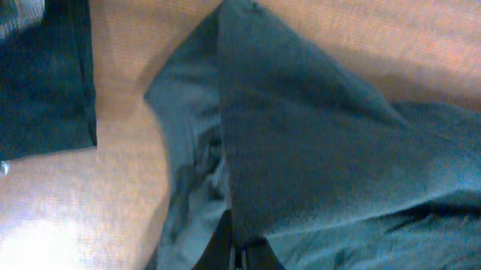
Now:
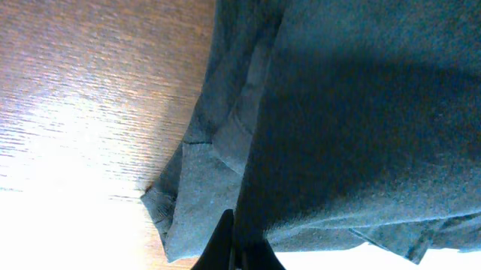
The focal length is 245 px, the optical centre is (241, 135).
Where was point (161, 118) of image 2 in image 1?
[147, 227]
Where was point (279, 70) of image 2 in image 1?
[211, 194]
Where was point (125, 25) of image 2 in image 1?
[130, 180]
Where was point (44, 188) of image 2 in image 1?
out of view
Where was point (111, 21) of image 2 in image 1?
[122, 178]
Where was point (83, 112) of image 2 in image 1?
[99, 228]
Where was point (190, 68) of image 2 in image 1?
[164, 197]
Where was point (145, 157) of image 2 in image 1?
[135, 254]
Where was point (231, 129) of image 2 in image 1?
[189, 229]
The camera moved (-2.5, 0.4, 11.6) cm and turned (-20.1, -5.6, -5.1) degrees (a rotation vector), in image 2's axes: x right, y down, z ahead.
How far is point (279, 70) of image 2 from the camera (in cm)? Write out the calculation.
Match in image 1: (211, 194)
Lens distortion: small
With the camera's turn undone = (211, 194) rotated by (20.1, 5.6, 5.1) degrees = (234, 105)
Shift in x = 234 - 279 = -45 px
Pixels from centre = 234 - 241 = -7 px
Depth = (focal length × move right - pixels from centre × move ahead) / shift = (245 × (-2.5) - (-7) × 11.6) / (-45) = (-612.5 - (-81.2)) / (-45) = -531.3 / (-45) = 11.8 cm
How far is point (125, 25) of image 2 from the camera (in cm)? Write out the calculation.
Match in image 1: (130, 180)
Lens distortion: small
With the camera's turn undone = (130, 180) rotated by (20.1, 5.6, 5.1) degrees = (158, 84)
Shift in y = 84 - 25 = 59 px
Pixels from centre = 84 - 135 = -51 px
Depth = (focal length × move down - pixels from centre × move ahead) / shift = (245 × 0.4 - (-51) × 11.6) / 59 = (98 - (-591.6)) / 59 = 689.6 / 59 = 11.7 cm
